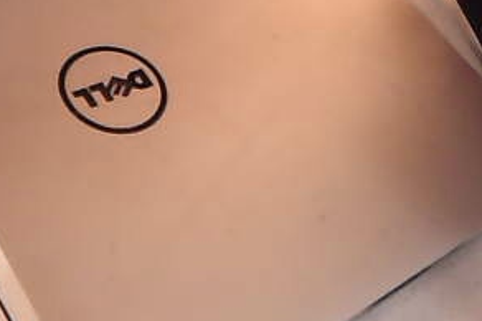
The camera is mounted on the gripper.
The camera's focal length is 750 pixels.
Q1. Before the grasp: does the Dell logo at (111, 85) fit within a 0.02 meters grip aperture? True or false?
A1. False.

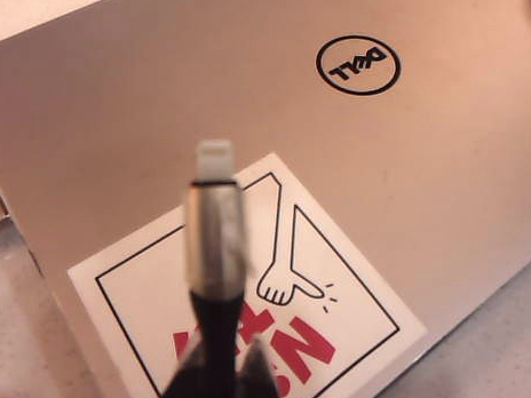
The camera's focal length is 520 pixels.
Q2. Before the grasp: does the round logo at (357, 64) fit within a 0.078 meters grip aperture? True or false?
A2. True.

